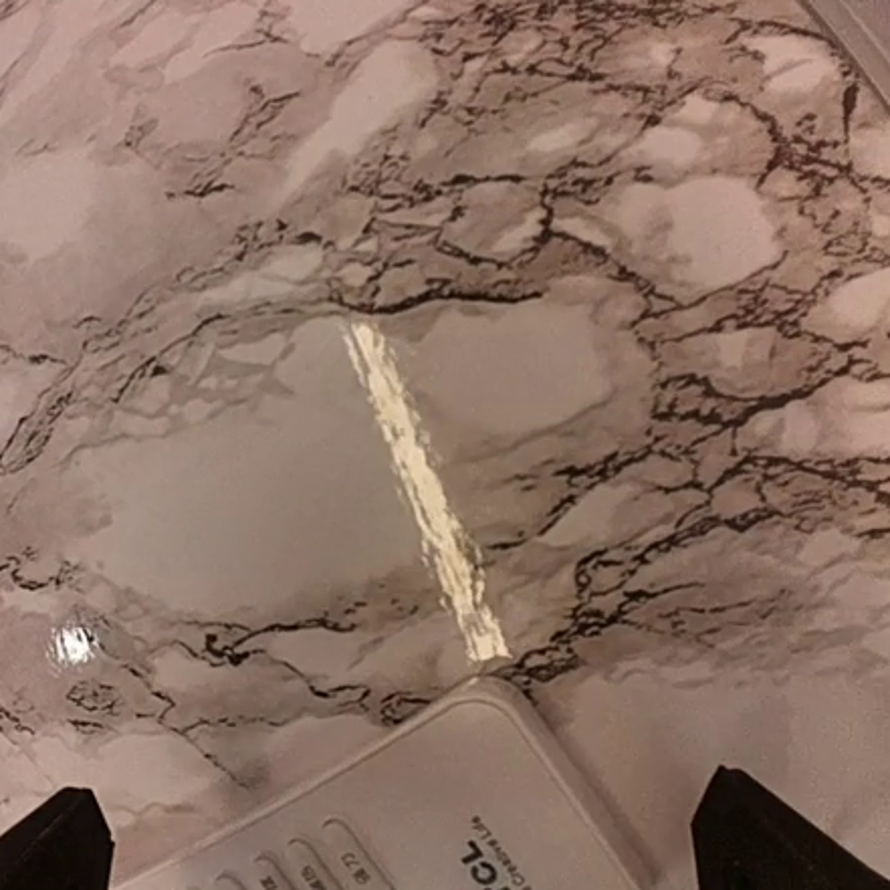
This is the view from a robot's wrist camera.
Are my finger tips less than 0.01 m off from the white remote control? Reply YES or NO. NO
